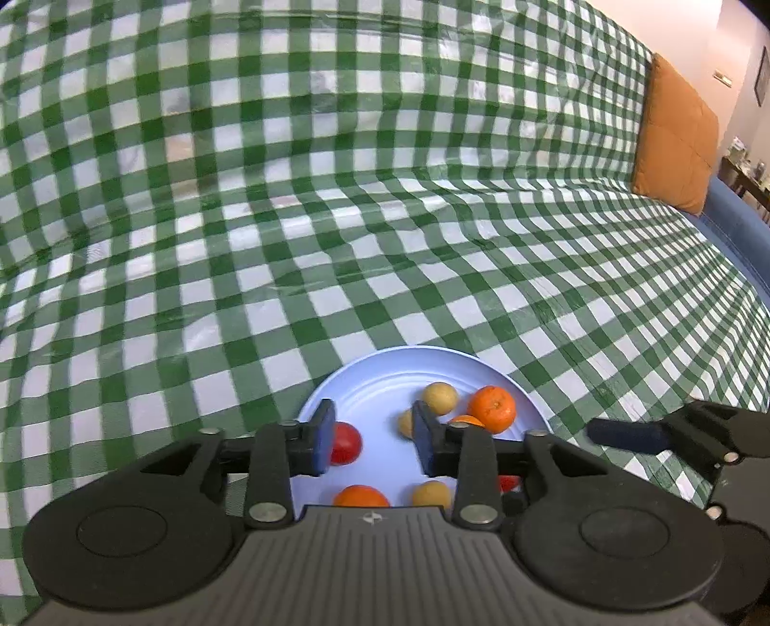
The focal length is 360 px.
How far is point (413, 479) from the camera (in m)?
0.235
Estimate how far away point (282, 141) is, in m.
0.395
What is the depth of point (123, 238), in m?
0.346
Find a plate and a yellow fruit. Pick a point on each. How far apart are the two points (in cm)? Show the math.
Plate: at (375, 387), depth ≈ 27.5 cm
Yellow fruit: at (439, 396), depth ≈ 26.0 cm
Difference across the image ≈ 4.8 cm
Depth difference = 27.5 - 26.0 = 1.5 cm
Straight-line distance = sqrt(difference across the image^2 + depth difference^2) = sqrt(4.8^2 + 1.5^2) = 5.0 cm
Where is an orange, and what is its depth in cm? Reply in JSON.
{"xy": [490, 405], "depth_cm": 25.1}
